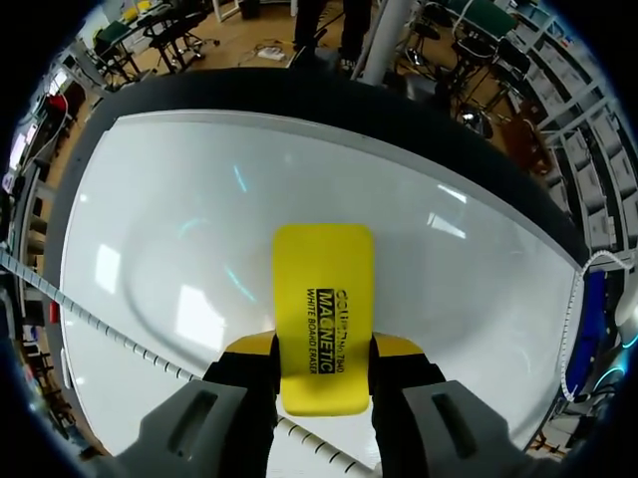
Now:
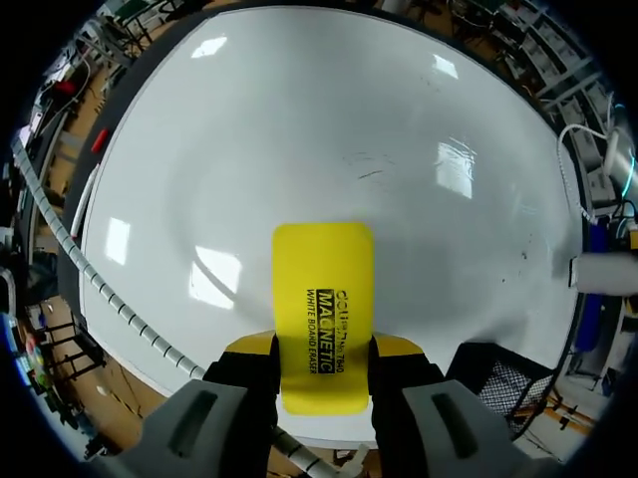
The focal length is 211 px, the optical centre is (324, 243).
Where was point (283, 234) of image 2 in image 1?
moved
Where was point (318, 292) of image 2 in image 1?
moved
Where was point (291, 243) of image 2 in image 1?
moved
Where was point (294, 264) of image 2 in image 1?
moved
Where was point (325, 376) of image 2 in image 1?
moved
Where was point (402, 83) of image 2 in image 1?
hidden
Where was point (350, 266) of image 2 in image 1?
moved
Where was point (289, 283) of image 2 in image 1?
moved
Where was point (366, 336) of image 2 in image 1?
on the gripper
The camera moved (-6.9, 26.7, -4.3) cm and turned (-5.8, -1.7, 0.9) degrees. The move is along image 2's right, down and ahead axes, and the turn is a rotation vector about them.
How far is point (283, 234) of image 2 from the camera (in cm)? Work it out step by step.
Match in image 1: it moved, so can't triangulate
Depth by eye ~ 9.3 cm
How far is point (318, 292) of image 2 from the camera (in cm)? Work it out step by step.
Match in image 1: it moved, so can't triangulate
Depth by eye ~ 8.9 cm
